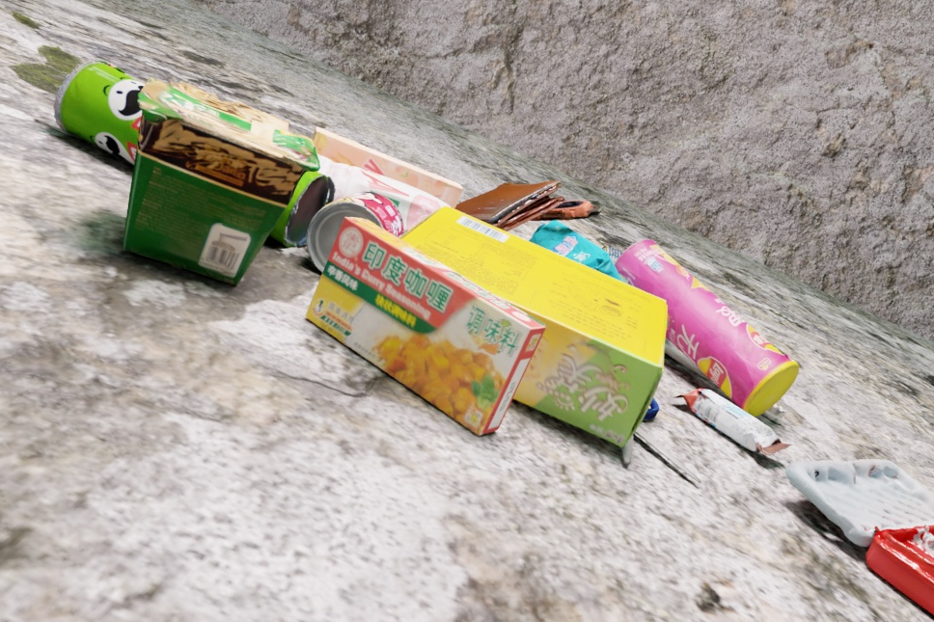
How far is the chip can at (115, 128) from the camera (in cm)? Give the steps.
Edge pixels: (70, 71), (324, 206)
Physical size parallel to the image plane ≈ 24.6 cm
Size in pixels = √((324 - 70)² + (206 - 71)²) = 288 px
Focal length ≈ 890 px
Depth = focal length × physical size / size in pixels = 890 × 24.6 / 288 = 76.0 cm
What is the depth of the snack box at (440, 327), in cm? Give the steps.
Edge pixels: (324, 268), (519, 384)
Physical size parallel to the image plane ≈ 14.7 cm
Size in pixels = √((519 - 324)² + (384 - 268)²) = 227 px
Depth = focal length × physical size / size in pixels = 890 × 14.7 / 227 = 57.6 cm
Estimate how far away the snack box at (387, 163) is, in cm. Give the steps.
Edge pixels: (313, 138), (461, 197)
Physical size parallel to the image plane ≈ 15.9 cm
Size in pixels = √((461 - 313)² + (197 - 138)²) = 159 px
Depth = focal length × physical size / size in pixels = 890 × 15.9 / 159 = 89.0 cm
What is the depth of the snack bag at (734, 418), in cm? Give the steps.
Edge pixels: (688, 392), (778, 451)
Physical size parallel to the image plane ≈ 9.4 cm
Size in pixels = √((778 - 688)² + (451 - 392)²) = 108 px
Depth = focal length × physical size / size in pixels = 890 × 9.4 / 108 = 77.5 cm
